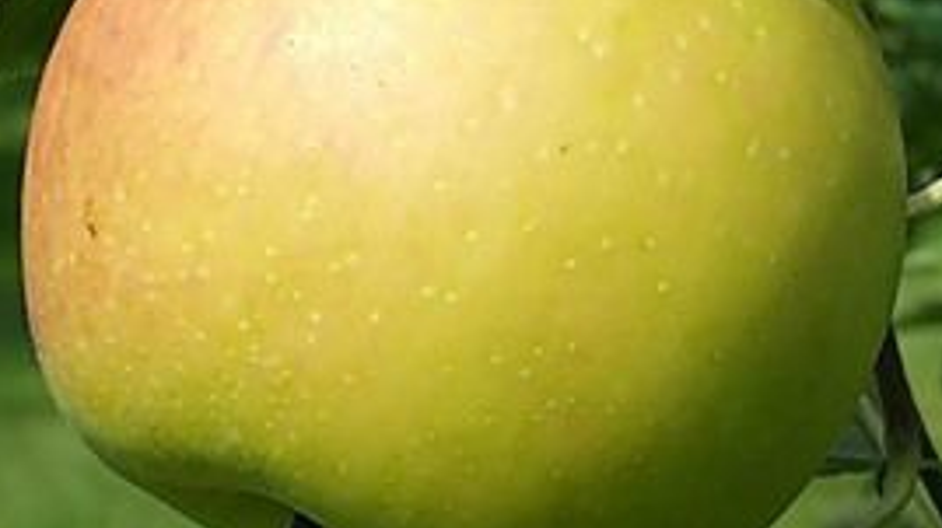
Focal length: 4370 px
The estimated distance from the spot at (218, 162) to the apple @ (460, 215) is 0.024 m.
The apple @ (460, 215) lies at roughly 0.382 m from the camera.
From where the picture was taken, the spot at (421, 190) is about 0.384 m away.
